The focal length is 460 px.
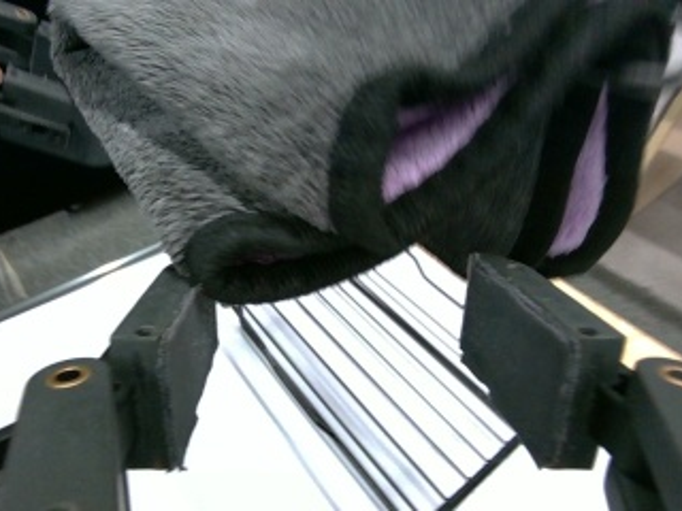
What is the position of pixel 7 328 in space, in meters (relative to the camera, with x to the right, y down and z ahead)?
(-0.268, 0.059, 0.348)

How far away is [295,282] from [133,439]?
0.05 metres

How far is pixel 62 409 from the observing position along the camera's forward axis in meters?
0.06

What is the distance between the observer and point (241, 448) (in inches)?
11.86

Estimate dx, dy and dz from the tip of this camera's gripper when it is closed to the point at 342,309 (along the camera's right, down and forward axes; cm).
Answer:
(0.1, 4.0, 28.1)

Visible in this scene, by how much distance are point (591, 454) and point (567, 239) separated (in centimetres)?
7.3

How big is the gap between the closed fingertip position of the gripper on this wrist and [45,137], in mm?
117

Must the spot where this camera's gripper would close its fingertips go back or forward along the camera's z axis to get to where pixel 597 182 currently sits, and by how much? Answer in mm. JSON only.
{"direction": "forward", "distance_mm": 28}

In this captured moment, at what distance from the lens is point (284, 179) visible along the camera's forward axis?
0.10 meters

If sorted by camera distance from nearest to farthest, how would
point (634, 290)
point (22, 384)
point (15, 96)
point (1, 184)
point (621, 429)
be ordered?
point (621, 429) < point (15, 96) < point (22, 384) < point (1, 184) < point (634, 290)

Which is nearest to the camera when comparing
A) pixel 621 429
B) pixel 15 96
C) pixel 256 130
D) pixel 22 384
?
pixel 621 429

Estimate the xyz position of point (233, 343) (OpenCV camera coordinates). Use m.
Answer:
(-0.086, 0.070, 0.361)

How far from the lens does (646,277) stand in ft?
4.41

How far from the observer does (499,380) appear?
0.09 m

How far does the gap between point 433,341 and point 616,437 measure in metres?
0.31

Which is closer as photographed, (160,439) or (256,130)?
(160,439)

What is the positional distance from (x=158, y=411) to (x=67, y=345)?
0.33 metres

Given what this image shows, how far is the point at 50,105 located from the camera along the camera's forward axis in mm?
147

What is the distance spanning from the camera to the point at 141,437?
72 mm

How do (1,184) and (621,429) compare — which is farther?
(1,184)

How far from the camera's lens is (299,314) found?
1.269ft

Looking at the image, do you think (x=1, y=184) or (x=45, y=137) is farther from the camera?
(x=1, y=184)

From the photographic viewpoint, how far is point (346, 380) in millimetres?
345

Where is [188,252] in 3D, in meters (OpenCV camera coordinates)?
(-0.029, -0.001, 0.086)

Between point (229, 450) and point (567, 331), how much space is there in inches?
10.80

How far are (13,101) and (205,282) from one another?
11.3cm

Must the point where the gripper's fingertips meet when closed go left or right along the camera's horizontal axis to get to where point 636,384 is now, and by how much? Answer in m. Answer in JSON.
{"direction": "right", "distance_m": 0.043}
